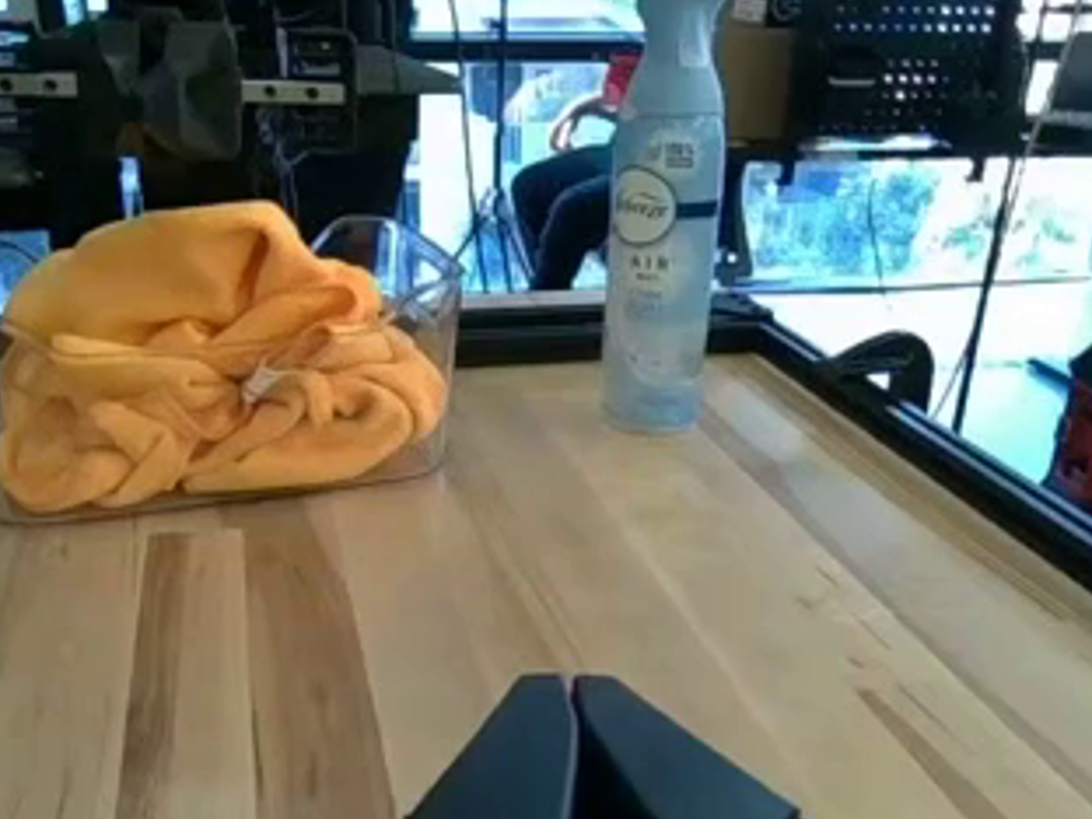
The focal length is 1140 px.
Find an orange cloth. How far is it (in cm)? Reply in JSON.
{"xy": [215, 372], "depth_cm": 51.6}
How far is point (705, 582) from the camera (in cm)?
50.2
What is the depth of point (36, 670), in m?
0.435
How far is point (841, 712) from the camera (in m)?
0.415
